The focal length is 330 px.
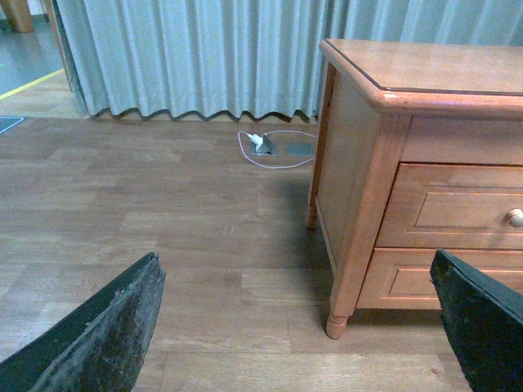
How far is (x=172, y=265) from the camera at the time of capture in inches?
33.51

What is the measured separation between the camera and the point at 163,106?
1692 mm

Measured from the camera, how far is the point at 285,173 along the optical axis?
1274mm

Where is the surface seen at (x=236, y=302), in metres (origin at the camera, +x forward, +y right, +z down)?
(0.757, -0.057, 0.236)

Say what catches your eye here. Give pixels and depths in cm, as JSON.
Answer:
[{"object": "curtain", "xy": [205, 57], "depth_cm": 154.2}, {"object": "cabinet", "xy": [359, 188], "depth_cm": 46.9}, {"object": "wooden floor", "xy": [164, 212], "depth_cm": 103.8}]

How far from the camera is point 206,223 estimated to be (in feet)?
3.289

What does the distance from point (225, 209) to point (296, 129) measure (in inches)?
31.09

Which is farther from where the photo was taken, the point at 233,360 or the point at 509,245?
the point at 233,360

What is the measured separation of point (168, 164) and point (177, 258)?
21.32 inches

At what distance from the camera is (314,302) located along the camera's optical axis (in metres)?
0.760

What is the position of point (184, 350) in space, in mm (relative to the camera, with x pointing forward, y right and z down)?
(653, -153, 300)

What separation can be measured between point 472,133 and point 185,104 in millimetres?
1492

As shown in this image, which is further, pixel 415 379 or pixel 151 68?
pixel 151 68

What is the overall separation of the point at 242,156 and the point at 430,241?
967mm

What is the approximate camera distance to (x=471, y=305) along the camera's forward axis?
8.1cm

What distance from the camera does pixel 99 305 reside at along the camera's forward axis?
73mm

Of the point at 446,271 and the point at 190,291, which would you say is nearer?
the point at 446,271

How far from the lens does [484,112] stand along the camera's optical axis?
377mm
